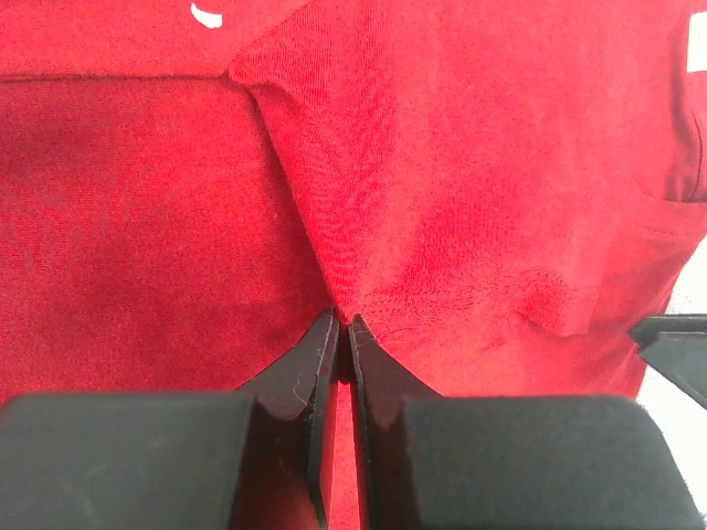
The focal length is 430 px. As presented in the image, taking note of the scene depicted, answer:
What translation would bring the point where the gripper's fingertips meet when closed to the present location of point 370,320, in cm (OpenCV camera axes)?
(1.1, 0.1, 1.3)

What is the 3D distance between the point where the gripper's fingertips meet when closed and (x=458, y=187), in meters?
0.07

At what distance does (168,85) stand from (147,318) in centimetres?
7.0

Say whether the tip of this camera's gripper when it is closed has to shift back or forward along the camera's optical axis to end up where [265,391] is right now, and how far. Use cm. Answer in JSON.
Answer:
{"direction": "back", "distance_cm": 6.9}

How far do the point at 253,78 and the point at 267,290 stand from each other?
2.66 inches

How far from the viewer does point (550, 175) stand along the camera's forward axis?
18.4 cm

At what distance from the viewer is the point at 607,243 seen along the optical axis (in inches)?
8.63

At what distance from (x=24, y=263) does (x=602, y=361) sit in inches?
10.76

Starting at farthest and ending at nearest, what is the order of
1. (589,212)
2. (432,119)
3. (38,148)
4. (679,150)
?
(679,150)
(589,212)
(432,119)
(38,148)

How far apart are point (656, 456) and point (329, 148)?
0.386 feet

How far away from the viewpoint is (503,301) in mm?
198

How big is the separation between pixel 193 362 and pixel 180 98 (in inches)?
3.28

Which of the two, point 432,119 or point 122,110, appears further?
point 432,119

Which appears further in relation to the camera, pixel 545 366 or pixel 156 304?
pixel 545 366

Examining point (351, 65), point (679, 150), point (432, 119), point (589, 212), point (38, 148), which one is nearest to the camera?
point (38, 148)

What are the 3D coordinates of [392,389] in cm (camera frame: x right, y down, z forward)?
(0.9, 2.3, 8.2)

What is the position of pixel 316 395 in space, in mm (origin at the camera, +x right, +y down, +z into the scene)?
(-6, 25, 87)

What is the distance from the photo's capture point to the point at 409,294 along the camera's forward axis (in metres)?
0.16

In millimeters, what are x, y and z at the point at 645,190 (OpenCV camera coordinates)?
(158, -41, 225)

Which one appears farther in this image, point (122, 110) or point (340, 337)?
point (340, 337)

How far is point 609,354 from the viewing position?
246 mm

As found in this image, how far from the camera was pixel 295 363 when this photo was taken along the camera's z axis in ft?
0.31

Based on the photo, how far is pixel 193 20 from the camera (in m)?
0.11

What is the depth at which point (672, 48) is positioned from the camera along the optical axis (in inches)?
7.92

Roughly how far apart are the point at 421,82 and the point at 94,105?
103mm

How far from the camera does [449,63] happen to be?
15.5cm

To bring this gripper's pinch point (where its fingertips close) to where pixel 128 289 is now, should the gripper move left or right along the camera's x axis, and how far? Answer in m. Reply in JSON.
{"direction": "left", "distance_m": 0.064}
